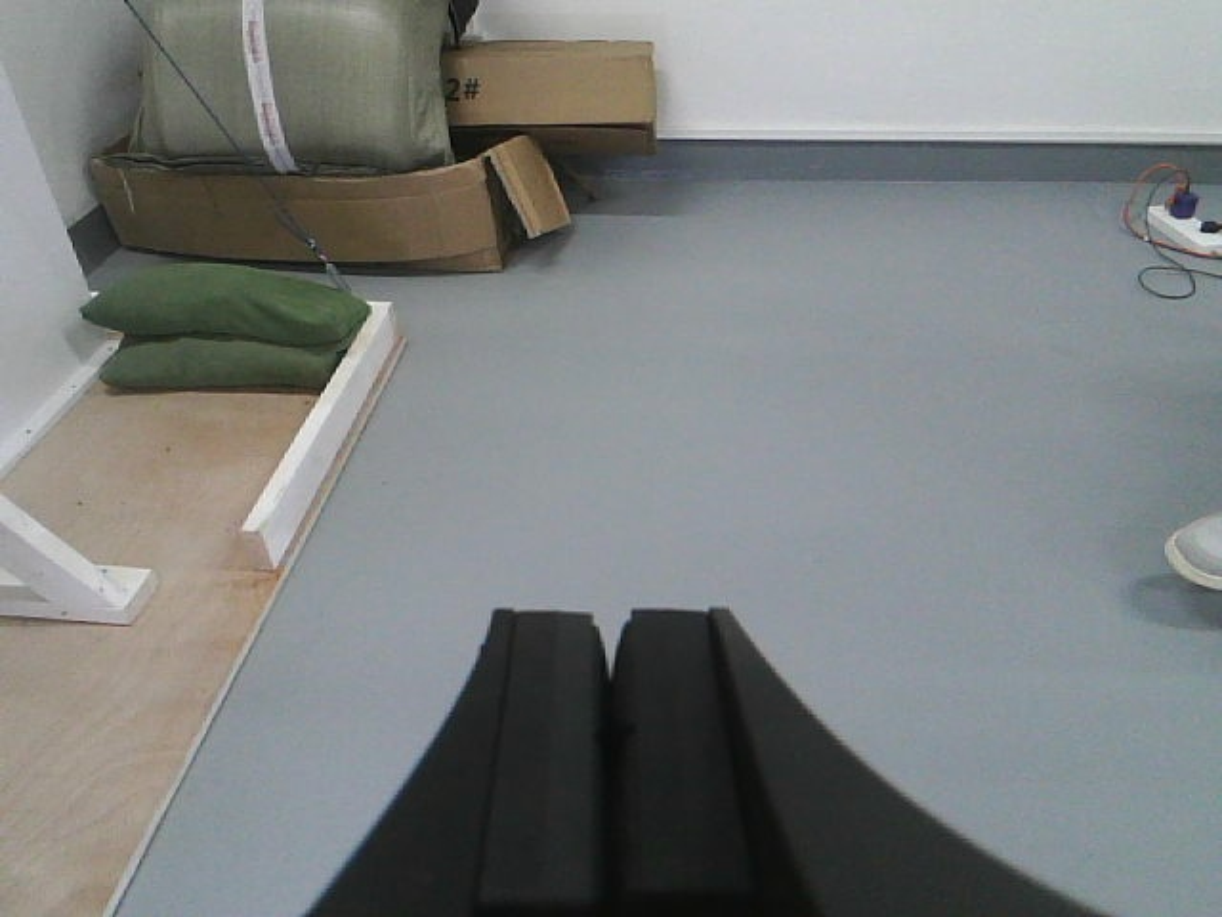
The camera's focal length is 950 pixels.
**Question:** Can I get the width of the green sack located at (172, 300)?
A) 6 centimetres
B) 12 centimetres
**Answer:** B

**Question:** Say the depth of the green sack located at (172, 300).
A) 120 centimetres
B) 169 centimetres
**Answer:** B

